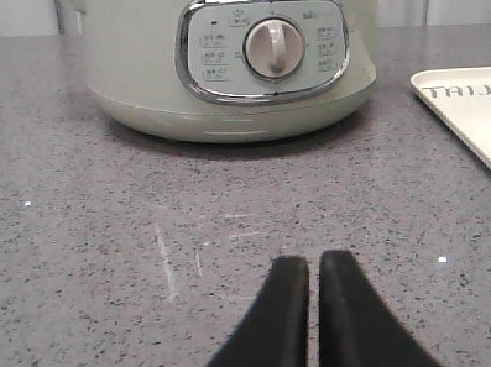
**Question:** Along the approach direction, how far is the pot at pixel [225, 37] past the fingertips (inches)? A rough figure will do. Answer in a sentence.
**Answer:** Looking down the gripper's axis, the fingertips are behind the pot at pixel [225, 37] by 12 inches.

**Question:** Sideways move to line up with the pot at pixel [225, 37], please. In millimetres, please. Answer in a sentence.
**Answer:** The TCP must translate sideways to align with the pot at pixel [225, 37], by 50 millimetres left.

